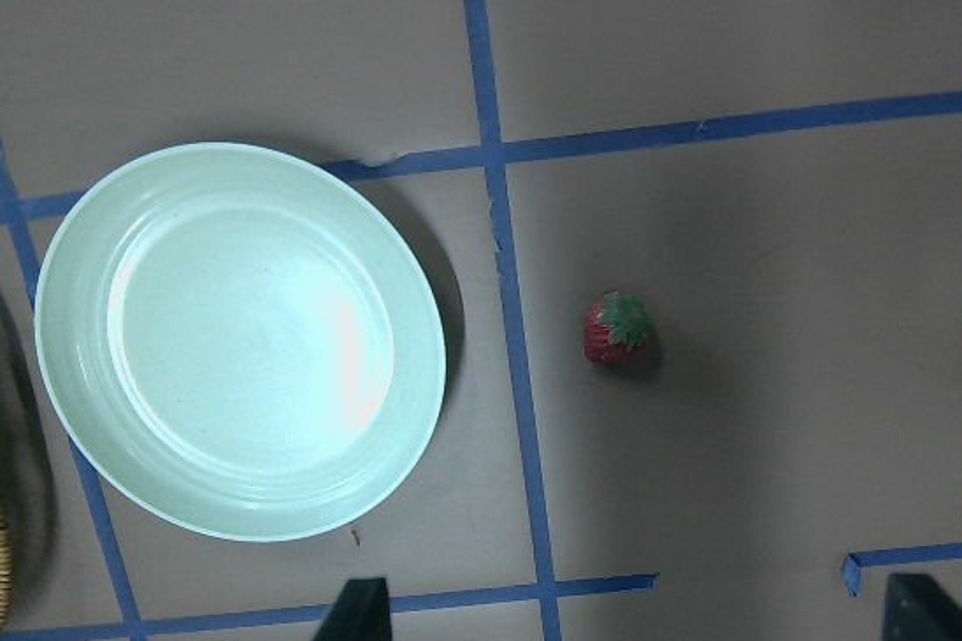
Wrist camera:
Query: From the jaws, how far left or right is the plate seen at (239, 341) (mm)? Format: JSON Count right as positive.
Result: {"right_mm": -186}
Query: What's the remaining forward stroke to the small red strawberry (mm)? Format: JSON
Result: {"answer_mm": 236}
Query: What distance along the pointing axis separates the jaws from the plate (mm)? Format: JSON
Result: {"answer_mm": 257}
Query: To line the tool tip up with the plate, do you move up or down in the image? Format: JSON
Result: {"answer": "up"}
